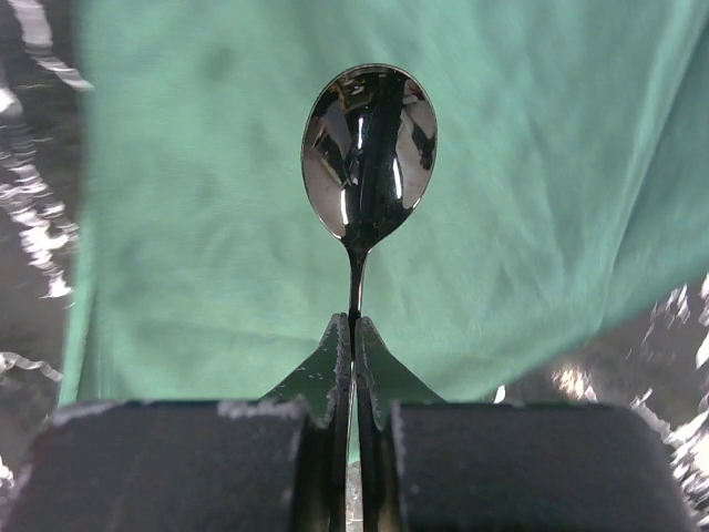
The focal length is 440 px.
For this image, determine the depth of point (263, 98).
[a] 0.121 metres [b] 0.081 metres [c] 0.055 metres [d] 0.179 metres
d
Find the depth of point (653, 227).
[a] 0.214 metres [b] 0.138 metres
a
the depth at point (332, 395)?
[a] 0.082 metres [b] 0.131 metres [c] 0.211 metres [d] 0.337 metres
a
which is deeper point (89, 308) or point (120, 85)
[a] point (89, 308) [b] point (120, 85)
a
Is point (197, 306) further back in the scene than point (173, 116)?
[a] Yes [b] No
a
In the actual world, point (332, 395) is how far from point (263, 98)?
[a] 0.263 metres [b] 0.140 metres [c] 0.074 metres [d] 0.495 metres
b
